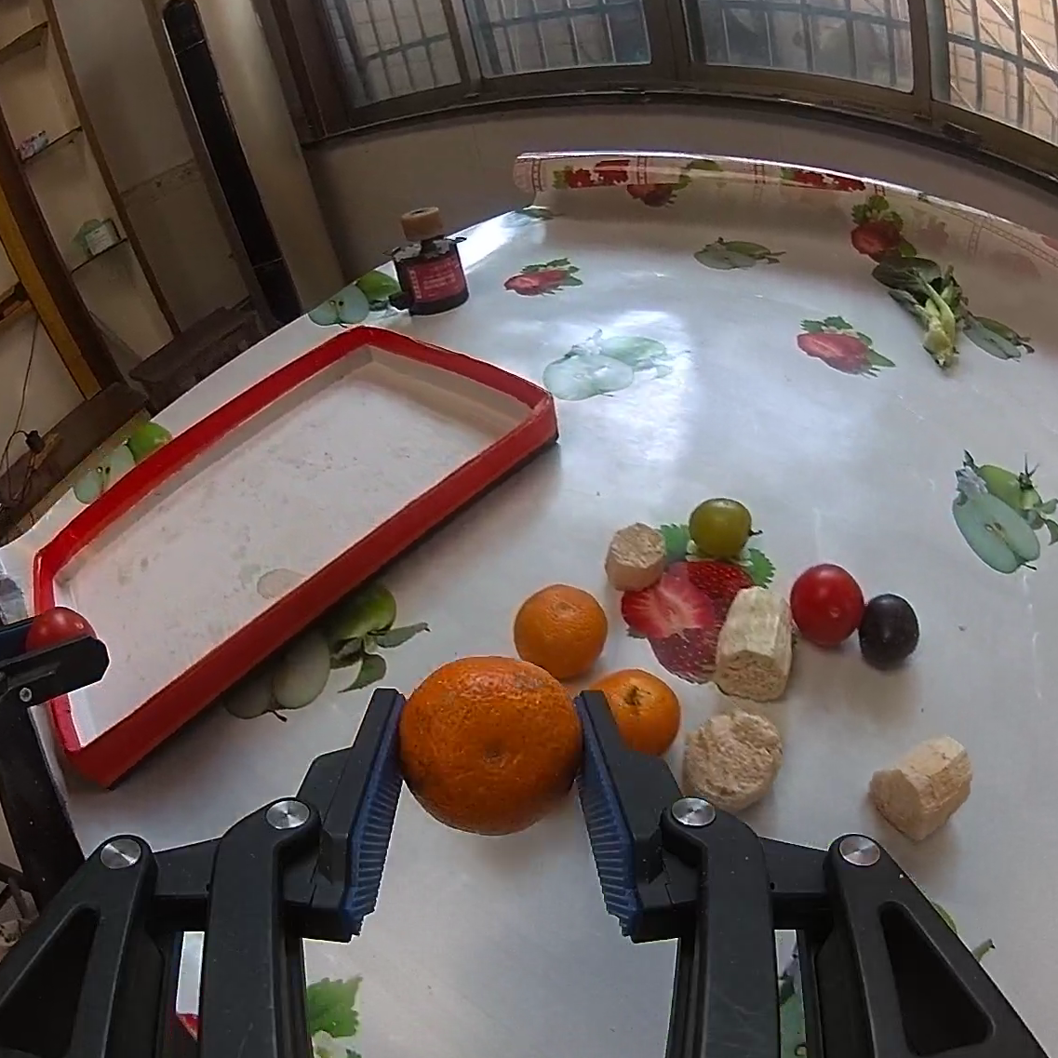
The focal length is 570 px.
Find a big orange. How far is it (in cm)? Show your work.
Position in the image: (488, 733)
Endpoints: (400, 745), (581, 745)
Span in pixels = 581 - 400 = 181 px
Physical span ≈ 3.3 cm
Depth = focal length × physical span / span in pixels = 570 × 3.3 / 181 = 10.4 cm
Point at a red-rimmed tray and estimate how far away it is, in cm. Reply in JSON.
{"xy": [255, 519], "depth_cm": 31.5}
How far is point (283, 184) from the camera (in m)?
1.580
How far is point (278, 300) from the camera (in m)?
1.840
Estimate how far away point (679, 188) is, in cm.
51.9
